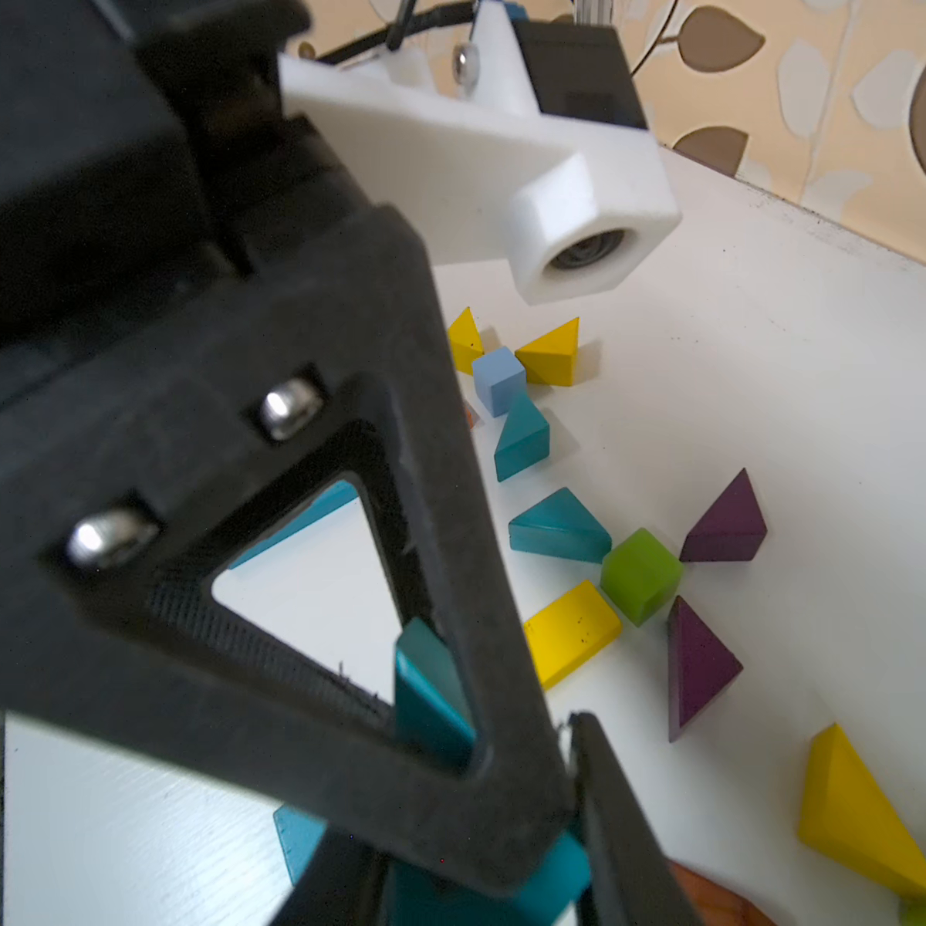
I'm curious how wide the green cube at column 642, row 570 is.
38 mm
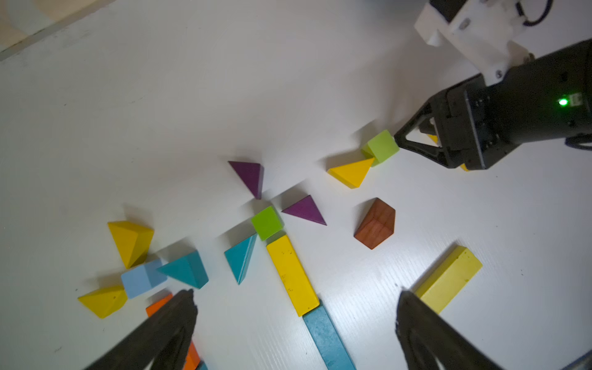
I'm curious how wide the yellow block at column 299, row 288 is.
29 mm
